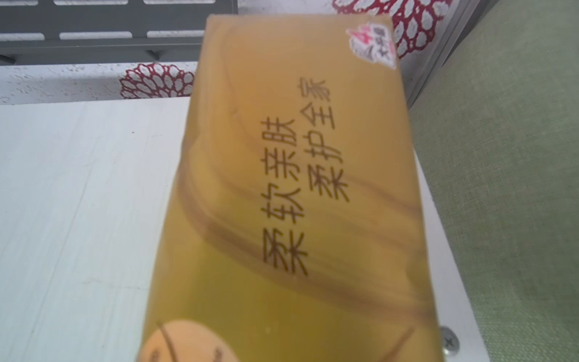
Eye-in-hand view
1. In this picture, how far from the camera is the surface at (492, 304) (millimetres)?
Around 166 mm
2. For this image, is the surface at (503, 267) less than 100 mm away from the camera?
No
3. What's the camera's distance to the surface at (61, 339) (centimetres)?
Around 12 cm
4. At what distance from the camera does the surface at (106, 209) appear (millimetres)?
Around 161 mm
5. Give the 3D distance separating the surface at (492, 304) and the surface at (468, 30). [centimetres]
Around 34 cm
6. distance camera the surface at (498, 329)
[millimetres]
Around 160 mm
